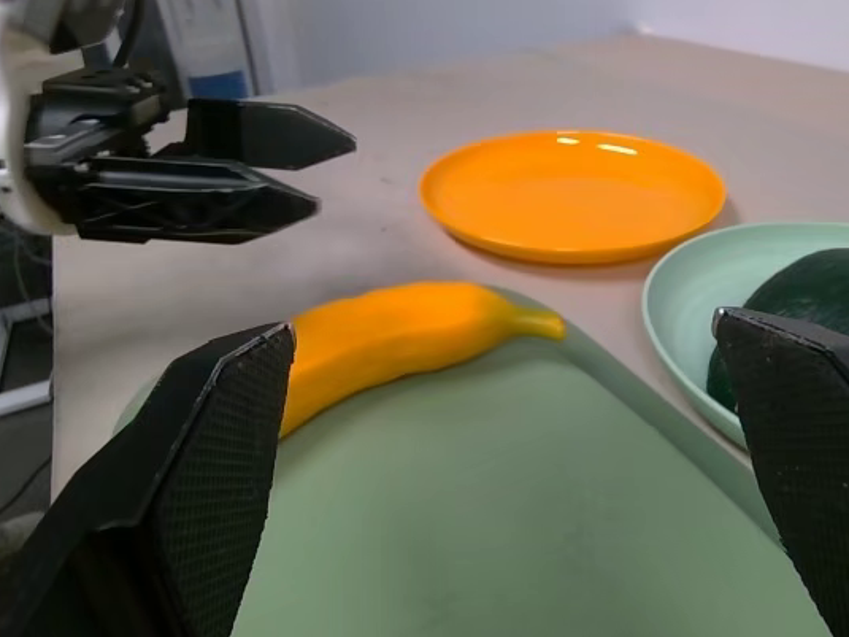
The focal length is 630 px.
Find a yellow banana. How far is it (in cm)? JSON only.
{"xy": [380, 337], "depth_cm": 25.0}
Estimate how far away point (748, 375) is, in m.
0.09
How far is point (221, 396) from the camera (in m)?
0.07
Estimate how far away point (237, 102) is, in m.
0.27
